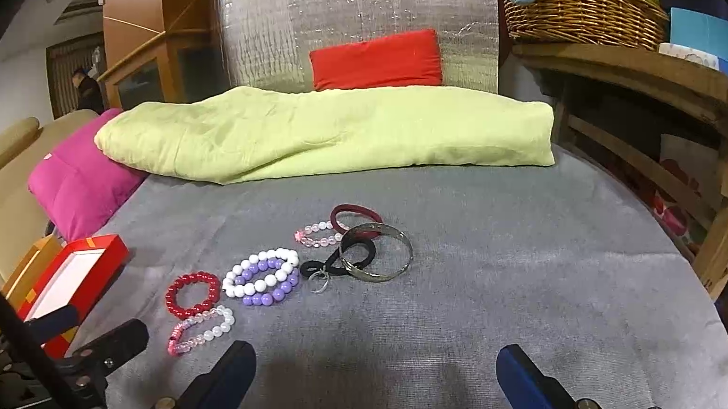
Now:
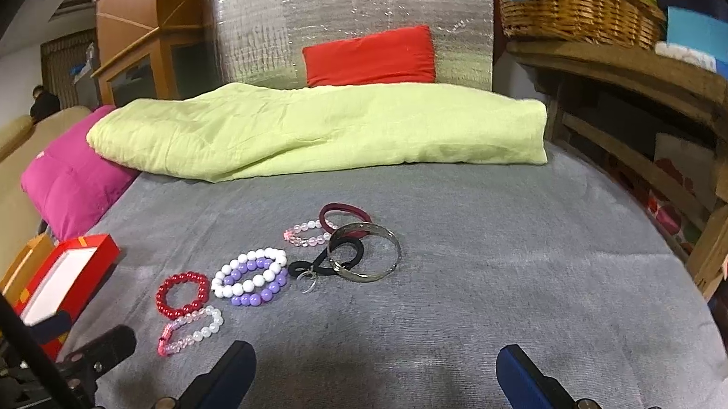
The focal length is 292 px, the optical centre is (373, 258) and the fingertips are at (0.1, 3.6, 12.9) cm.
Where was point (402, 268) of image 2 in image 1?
[413, 268]
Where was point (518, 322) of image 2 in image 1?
[528, 320]
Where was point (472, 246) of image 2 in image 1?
[481, 246]
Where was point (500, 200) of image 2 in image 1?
[508, 201]
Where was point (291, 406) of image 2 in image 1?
[301, 407]
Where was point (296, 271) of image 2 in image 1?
[308, 271]
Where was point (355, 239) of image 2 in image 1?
[367, 240]
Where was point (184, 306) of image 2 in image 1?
[194, 306]
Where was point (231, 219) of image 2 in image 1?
[241, 221]
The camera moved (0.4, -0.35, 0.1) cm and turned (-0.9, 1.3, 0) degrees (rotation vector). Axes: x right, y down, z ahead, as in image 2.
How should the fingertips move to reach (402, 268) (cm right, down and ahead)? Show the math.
Match in image 1: (413, 268)
Lens distortion: small
Without the rotation = (413, 268) rotated by (0.9, -1.3, 0) degrees = (406, 263)
Disparity in y = 263 - 268 = -5 px, too small to triangulate
Estimated depth ≈ 23.6 cm
Right of the camera = (x - centre x) · depth / focal length = (402 - 373) · 23.6 / 292 = 2.3 cm
Down from the camera = (y - centre y) · depth / focal length = (268 - 258) · 23.6 / 292 = 0.8 cm
From the fingertips = (right, down, depth) - fingertips = (2.3, 0.8, 23.6) - (0.1, 3.6, 12.9) = (2.2, -2.8, 10.7) cm
Would the fingertips close on that exact spot? no
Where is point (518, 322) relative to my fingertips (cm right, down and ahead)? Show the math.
Match in image 1: (528, 320)
Lens distortion: too large to triangulate
Estimated depth ≈ 18.7 cm
Right of the camera ≈ 10.4 cm
Down from the camera ≈ 4.6 cm
From the fingertips = (right, down, depth) - fingertips = (10.4, 4.6, 18.7) - (0.1, 3.6, 12.9) = (10.3, 1.0, 5.8) cm
Would the fingertips close on that exact spot? no
